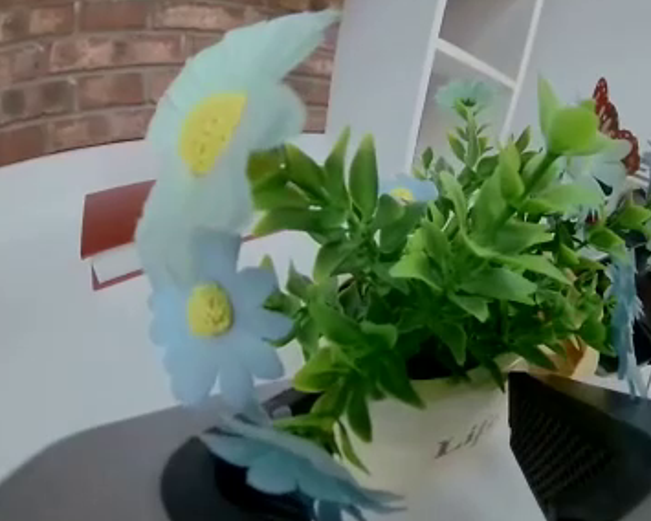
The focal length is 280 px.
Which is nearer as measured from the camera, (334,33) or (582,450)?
(582,450)

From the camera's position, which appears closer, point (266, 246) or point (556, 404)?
point (556, 404)

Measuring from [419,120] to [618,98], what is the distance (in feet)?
2.175

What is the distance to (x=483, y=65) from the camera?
1.069 feet

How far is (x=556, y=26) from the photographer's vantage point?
452 mm

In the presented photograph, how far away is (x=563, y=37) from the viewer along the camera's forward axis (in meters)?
0.447

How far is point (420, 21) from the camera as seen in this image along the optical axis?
0.274 meters

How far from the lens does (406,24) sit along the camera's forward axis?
0.296 m

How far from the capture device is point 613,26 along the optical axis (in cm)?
31.5

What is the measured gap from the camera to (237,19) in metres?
0.406

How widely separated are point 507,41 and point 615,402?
64.3 cm

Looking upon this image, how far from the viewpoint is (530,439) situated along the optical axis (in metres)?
0.079

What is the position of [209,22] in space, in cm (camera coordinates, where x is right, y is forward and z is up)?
(-22.7, 39.2, 38.7)

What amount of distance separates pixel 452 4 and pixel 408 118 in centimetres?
44.3

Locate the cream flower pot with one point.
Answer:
(455, 433)

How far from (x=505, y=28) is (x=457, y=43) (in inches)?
4.76

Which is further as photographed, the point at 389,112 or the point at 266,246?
the point at 389,112

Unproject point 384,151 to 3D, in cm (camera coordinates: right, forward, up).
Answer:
(8.2, 39.6, 16.7)
